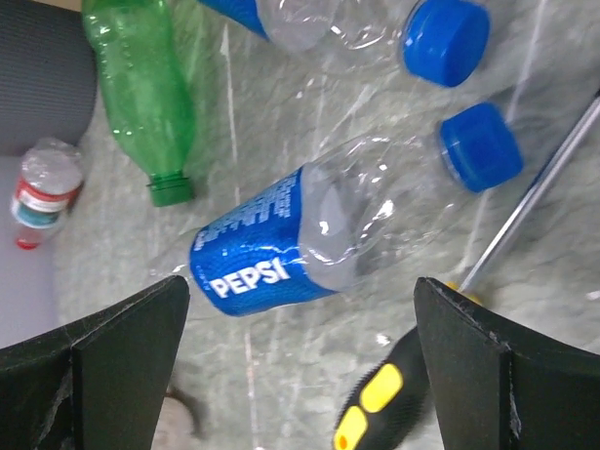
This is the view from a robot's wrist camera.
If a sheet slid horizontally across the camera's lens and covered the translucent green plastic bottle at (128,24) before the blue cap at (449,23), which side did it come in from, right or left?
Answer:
left
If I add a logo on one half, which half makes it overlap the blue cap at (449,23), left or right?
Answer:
right
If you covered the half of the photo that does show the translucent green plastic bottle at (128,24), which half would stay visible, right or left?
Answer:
right
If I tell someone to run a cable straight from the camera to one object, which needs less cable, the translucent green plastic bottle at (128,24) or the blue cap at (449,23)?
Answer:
the blue cap
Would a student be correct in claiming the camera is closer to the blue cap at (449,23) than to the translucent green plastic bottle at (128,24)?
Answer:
yes
